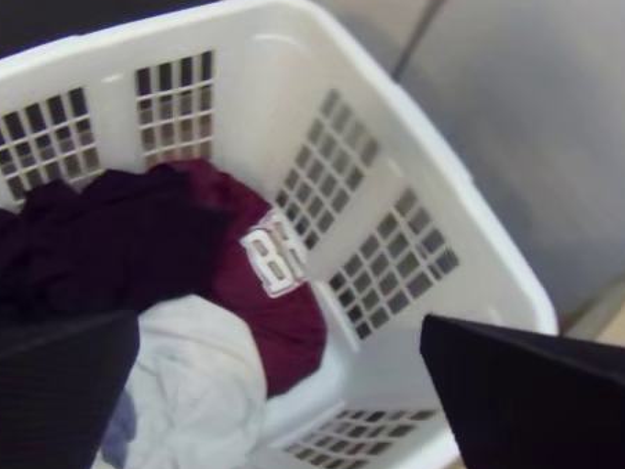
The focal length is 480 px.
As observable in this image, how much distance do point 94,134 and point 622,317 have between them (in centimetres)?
50.4

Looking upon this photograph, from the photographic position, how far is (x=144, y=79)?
417 millimetres

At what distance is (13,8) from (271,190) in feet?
2.293

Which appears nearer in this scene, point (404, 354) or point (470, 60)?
point (404, 354)

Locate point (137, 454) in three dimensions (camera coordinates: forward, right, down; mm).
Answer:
(403, -164, 214)

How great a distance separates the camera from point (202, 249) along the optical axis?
0.480 meters

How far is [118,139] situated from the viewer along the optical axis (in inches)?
17.23

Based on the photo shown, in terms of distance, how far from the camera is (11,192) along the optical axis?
40.7 cm

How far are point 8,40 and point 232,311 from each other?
0.788 meters

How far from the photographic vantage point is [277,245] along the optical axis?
576mm

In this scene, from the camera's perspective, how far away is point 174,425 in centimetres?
42.8

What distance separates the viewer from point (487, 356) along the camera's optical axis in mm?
83

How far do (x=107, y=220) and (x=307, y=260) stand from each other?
0.239 meters

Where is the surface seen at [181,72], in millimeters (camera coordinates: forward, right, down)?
(433, -126, -157)

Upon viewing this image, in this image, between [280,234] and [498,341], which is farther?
[280,234]

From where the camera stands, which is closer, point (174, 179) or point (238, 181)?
point (174, 179)

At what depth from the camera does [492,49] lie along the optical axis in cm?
51.2

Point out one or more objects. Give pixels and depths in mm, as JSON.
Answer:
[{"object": "crumpled white cloth", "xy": [202, 370], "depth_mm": 452}, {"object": "maroon cloth", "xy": [285, 327], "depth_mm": 524}, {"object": "blackish-purple cloth", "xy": [90, 238], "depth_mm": 418}]
